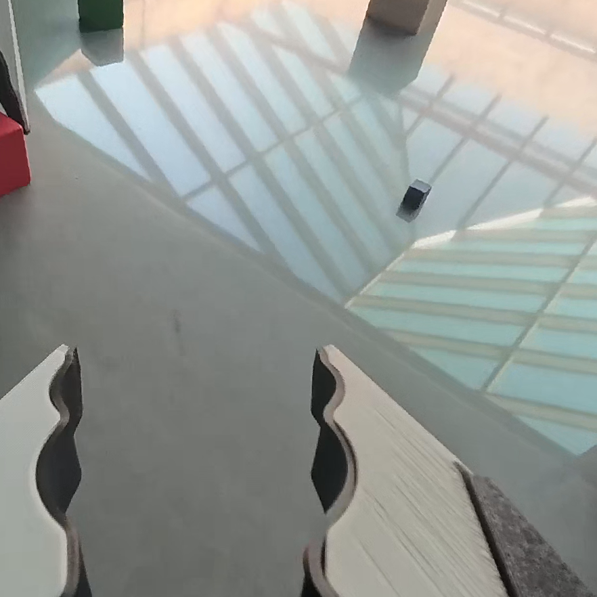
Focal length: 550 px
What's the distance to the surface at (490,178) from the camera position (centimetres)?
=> about 39.1 cm
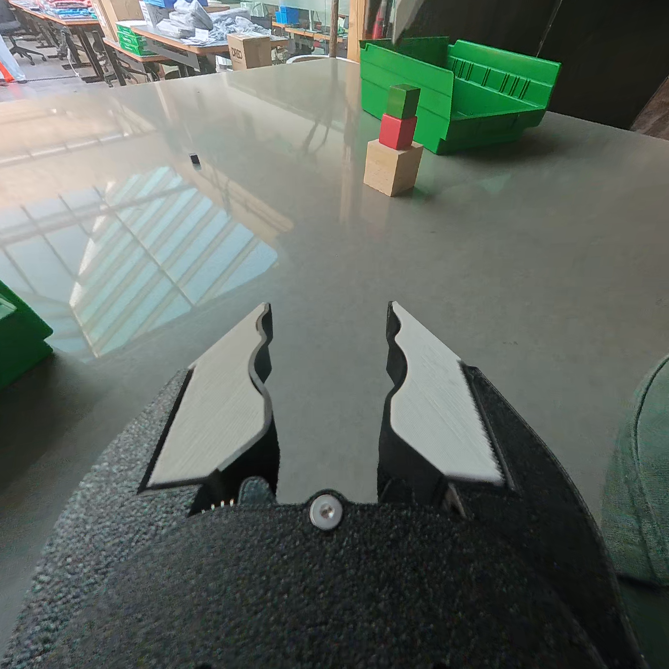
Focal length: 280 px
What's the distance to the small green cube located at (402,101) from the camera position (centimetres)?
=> about 30.7 cm
